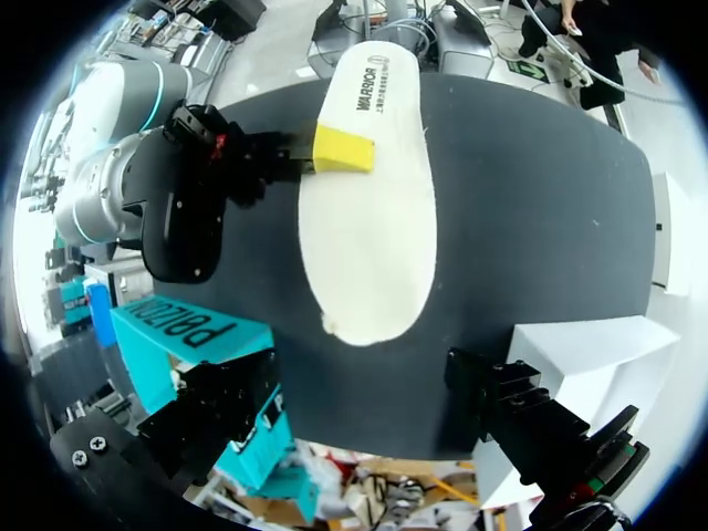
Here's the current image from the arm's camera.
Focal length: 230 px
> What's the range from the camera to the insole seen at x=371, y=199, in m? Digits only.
0.135
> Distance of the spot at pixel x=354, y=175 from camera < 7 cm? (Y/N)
N
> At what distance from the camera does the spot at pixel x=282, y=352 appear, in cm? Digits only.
36.3
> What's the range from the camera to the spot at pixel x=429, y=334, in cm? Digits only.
30.7
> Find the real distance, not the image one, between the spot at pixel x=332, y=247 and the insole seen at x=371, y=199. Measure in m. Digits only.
0.036
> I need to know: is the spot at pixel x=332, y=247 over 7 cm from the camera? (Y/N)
Y
